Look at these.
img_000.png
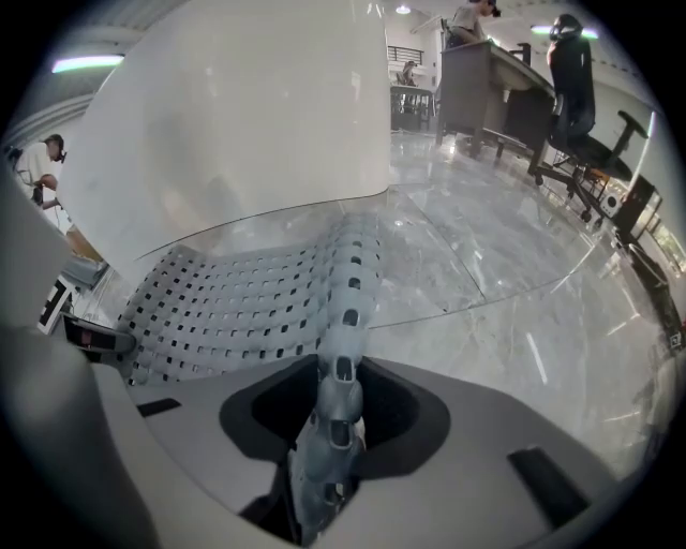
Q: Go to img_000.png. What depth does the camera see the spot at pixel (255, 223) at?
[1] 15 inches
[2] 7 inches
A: [1] 15 inches
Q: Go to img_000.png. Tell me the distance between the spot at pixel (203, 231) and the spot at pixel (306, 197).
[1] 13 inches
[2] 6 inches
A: [1] 13 inches
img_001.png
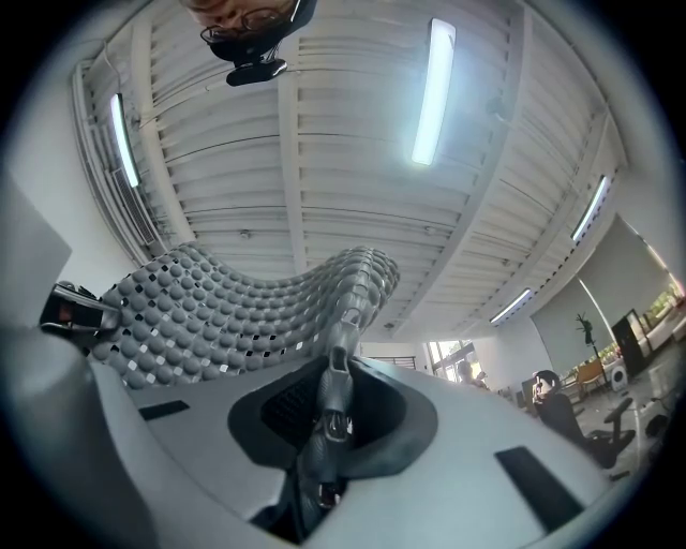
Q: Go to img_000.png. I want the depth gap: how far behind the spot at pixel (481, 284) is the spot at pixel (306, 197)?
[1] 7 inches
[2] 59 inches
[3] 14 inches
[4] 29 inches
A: [1] 7 inches
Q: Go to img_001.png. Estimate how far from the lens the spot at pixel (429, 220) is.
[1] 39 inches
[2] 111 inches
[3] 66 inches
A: [3] 66 inches
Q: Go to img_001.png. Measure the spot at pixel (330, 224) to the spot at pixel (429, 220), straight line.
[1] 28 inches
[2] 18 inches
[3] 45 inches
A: [3] 45 inches
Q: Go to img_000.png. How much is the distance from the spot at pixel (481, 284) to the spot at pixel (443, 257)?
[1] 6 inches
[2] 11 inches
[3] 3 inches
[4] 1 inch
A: [3] 3 inches
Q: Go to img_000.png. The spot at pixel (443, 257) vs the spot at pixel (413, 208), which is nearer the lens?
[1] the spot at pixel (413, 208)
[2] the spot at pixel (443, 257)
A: [2] the spot at pixel (443, 257)
